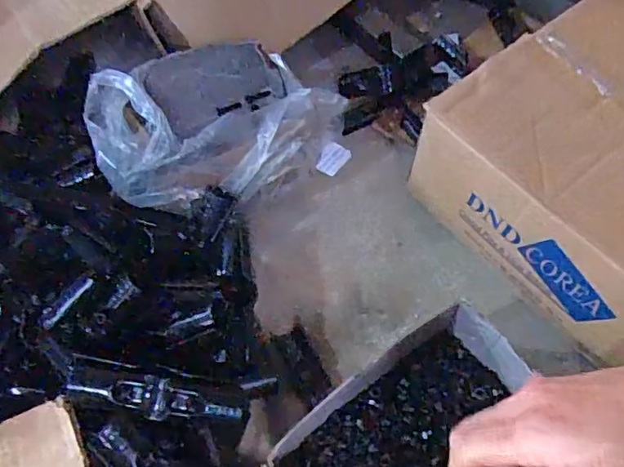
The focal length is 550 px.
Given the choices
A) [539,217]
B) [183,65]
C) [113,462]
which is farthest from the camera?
[183,65]

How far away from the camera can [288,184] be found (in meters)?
0.602

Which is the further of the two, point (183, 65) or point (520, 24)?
point (520, 24)

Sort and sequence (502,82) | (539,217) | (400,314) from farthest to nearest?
(400,314) > (502,82) > (539,217)

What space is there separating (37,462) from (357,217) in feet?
1.224

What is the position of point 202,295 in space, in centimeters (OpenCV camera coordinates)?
(-10.0, 5.6, 50.0)

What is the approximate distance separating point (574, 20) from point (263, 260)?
38.4cm

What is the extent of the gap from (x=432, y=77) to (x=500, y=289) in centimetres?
28.5

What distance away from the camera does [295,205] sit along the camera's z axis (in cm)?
60.9

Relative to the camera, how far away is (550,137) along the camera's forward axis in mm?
473

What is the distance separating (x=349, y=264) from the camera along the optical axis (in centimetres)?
57.7

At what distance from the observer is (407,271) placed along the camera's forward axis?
1.875 feet

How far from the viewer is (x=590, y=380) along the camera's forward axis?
0.308 m

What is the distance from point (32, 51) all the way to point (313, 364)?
440 millimetres

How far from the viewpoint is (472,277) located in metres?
0.561

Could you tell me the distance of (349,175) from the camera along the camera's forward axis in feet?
2.082

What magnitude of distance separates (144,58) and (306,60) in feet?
0.678

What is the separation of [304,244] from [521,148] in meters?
0.238

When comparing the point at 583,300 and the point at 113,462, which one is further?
the point at 583,300

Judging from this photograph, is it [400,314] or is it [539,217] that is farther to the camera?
[400,314]

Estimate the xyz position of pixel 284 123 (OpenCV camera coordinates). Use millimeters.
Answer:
(-27, -108, 543)

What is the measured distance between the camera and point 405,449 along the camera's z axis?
0.448m

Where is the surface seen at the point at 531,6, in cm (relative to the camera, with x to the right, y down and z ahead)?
(29.8, -30.9, 74.7)
